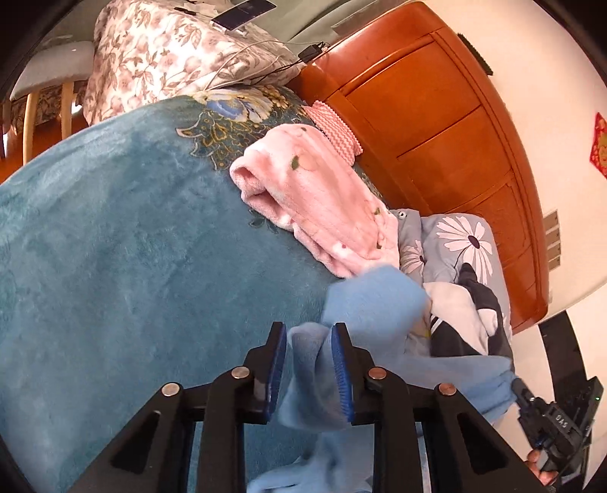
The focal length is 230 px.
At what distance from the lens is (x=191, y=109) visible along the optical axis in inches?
10.28

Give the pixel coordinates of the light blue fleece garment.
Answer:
(374, 303)

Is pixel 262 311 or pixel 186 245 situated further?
pixel 262 311

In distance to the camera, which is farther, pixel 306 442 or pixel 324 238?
pixel 324 238

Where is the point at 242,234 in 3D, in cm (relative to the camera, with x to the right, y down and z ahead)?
(-7.4, -3.6, 25.8)

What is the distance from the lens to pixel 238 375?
73 millimetres

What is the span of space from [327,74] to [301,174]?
1.804 feet

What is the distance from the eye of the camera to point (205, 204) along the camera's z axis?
233 mm

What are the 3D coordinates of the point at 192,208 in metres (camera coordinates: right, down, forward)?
(-0.121, -0.061, 0.219)

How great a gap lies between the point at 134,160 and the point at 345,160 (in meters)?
0.563

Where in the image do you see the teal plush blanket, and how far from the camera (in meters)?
[114, 247], 0.146 meters

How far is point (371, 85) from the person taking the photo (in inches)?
20.71

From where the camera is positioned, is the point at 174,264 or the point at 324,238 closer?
the point at 174,264

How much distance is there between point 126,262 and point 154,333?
0.063 m

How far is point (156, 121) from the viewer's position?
0.689 ft

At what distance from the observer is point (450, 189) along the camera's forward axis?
658mm

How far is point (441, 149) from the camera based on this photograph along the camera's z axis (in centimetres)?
58.4

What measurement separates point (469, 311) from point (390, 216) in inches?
10.07

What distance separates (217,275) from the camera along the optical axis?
216 millimetres
